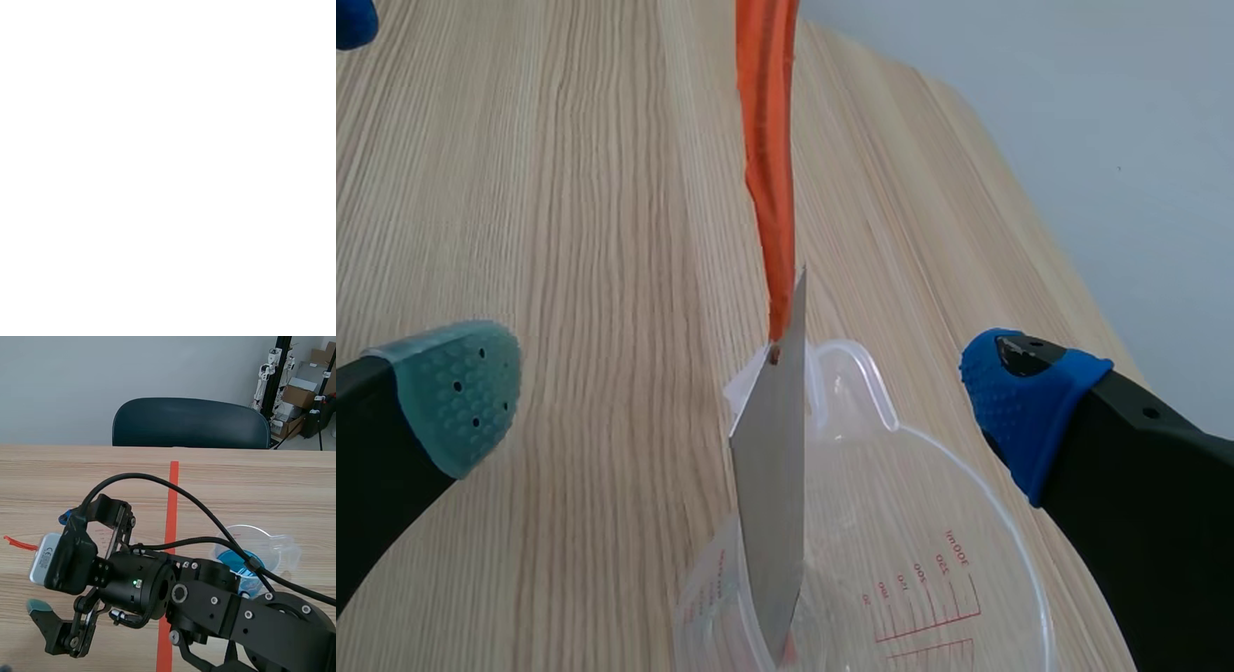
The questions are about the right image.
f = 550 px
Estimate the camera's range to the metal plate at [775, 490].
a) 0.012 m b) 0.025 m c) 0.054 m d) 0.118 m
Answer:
d
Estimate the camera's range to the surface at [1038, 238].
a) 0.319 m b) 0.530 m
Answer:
b
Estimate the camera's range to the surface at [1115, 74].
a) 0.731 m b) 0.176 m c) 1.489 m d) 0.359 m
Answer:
a
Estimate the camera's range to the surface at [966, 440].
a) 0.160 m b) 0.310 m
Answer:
b
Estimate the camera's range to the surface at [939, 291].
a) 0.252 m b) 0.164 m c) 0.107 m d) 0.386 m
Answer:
d
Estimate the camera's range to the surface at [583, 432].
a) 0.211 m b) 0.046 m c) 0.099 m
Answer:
a
